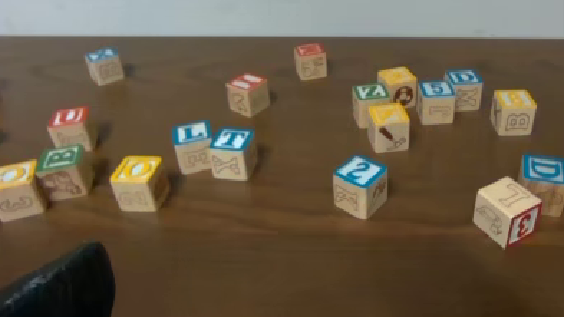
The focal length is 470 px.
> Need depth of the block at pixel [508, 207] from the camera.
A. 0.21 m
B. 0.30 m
B.
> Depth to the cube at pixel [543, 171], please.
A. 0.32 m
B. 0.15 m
A.
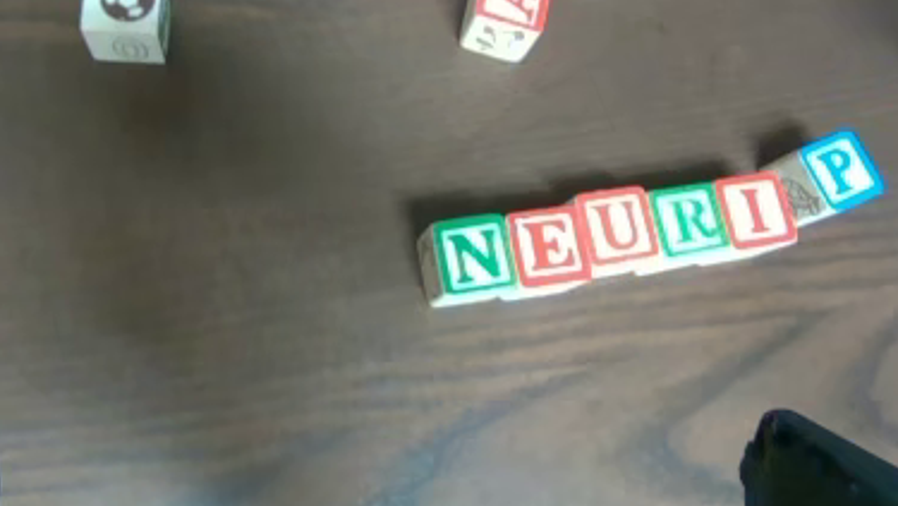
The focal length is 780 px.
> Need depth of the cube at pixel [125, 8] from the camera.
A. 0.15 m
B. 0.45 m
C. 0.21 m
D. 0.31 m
D.
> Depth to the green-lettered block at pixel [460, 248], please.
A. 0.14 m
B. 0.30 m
B.
